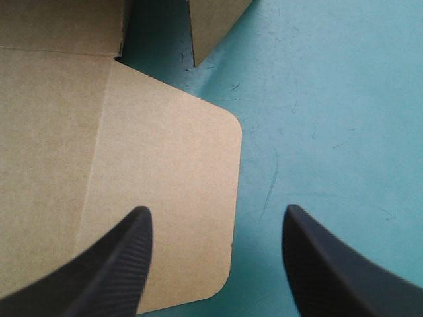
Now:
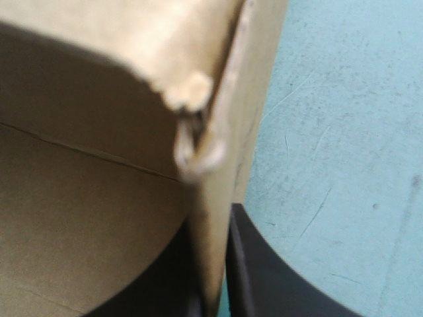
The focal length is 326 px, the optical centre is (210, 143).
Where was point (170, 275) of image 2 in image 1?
on the gripper
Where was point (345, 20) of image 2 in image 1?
out of view
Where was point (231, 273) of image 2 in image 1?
on the gripper
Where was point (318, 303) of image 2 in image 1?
on the gripper
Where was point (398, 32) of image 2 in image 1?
out of view
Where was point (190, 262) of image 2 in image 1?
on the gripper
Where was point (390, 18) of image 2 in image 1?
out of view
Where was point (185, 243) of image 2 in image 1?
on the gripper
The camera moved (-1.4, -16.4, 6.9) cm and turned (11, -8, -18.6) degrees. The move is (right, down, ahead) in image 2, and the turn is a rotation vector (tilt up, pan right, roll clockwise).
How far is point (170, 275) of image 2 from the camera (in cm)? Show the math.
Same point in image 1: it moves with the camera, so can't triangulate
Estimated depth ≈ 7.5 cm
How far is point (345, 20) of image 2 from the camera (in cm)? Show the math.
Same point in image 1: out of view, so can't triangulate
Estimated depth ≈ 31.2 cm
